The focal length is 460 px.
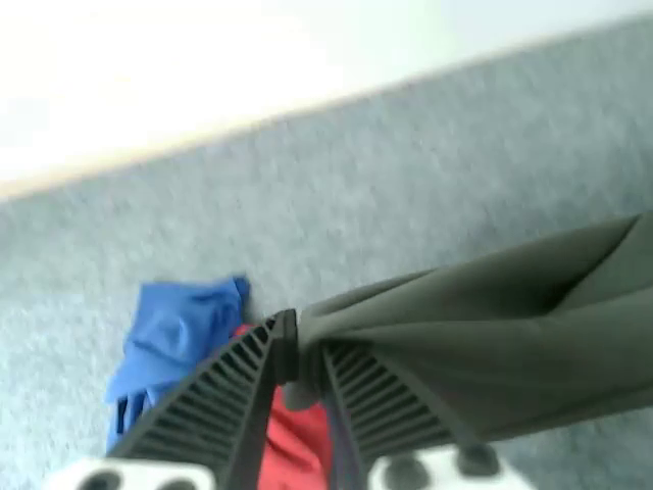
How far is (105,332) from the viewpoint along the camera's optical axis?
0.42 metres

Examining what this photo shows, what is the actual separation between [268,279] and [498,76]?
279mm

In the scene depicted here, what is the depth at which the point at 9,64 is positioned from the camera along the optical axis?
37.7 centimetres

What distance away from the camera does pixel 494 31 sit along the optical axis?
1.363 ft

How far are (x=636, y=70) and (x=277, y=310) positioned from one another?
14.41 inches

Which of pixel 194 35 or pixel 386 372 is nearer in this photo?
pixel 386 372

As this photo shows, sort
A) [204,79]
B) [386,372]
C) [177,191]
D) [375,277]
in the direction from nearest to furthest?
[386,372] → [375,277] → [204,79] → [177,191]

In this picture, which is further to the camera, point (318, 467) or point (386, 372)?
point (318, 467)

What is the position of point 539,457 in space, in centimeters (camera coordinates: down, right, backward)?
(13.8, 14.0, -30.0)

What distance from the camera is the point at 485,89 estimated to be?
42.1 centimetres

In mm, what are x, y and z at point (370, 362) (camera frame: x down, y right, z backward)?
(28, 11, -109)

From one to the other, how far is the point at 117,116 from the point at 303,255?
9.31 inches

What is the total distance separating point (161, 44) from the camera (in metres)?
0.39

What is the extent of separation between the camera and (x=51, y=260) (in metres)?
0.47

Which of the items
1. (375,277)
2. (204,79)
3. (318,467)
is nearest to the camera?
(318,467)

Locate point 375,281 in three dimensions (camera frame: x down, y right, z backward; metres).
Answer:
(0.029, 0.042, -0.375)

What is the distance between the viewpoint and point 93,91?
423 millimetres

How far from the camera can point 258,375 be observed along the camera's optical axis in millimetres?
103

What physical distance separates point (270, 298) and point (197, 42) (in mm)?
224

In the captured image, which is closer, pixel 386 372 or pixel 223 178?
pixel 386 372

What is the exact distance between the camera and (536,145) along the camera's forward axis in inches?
15.22

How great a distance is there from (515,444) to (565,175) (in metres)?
0.21

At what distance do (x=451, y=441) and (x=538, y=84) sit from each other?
407 mm
